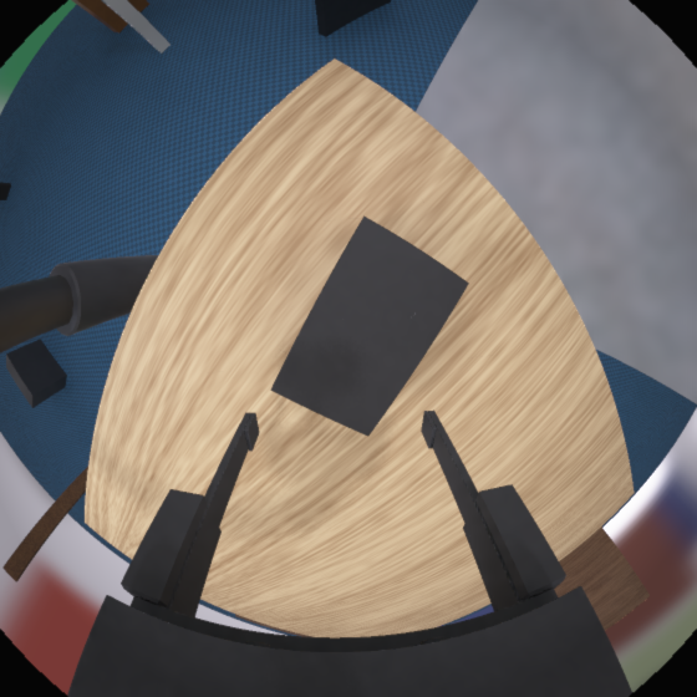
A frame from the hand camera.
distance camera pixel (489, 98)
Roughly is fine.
Roughly 0.35 m.
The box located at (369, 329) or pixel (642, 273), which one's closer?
The box located at (369, 329) is closer.
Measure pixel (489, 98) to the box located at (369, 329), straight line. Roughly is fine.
The distance is about 0.60 m.
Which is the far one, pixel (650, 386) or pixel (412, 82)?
Pixel (650, 386) lies farther out.
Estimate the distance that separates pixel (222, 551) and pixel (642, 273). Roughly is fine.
Roughly 1.02 m.
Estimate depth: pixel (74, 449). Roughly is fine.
That's 1.44 m.
